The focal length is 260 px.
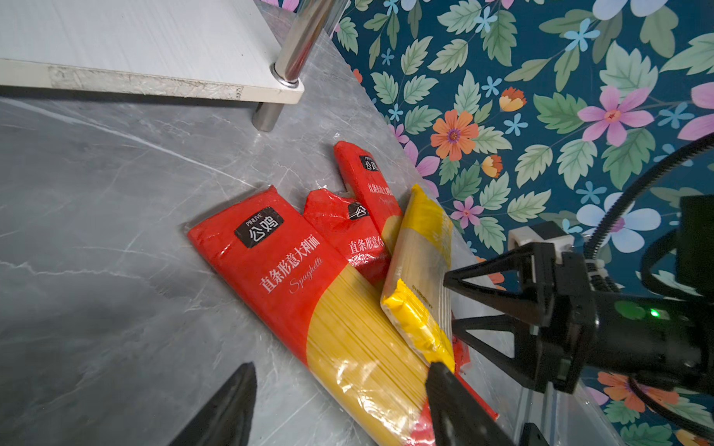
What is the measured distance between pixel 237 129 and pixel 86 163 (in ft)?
0.43

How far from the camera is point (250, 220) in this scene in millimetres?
213

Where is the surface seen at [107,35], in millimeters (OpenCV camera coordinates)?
(-166, -117, 167)

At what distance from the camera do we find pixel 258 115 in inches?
11.47

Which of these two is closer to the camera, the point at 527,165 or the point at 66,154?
the point at 66,154

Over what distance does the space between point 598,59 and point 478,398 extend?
1.480 feet

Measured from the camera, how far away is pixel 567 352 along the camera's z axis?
18.9 centimetres

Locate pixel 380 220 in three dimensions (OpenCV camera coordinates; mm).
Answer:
(27, -2, 309)

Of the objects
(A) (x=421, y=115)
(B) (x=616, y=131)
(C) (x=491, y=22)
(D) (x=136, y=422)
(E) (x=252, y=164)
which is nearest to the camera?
(D) (x=136, y=422)

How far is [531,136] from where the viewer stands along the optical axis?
450 mm

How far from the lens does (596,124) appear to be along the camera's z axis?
402 millimetres

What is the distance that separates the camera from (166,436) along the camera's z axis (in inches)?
5.62

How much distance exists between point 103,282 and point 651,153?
2.032 feet

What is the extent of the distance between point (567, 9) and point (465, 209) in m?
0.31

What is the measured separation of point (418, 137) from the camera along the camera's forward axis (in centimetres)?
56.1

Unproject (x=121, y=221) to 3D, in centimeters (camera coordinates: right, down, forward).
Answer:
(-17.0, -0.1, 17.8)

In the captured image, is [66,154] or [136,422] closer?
[136,422]

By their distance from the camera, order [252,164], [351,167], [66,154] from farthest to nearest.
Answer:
[351,167] → [252,164] → [66,154]

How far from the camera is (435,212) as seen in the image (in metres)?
0.37

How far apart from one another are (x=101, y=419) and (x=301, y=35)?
0.29 meters

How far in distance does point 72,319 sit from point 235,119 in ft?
0.72

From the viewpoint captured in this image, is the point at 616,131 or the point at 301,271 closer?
the point at 301,271

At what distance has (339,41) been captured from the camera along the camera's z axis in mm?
610
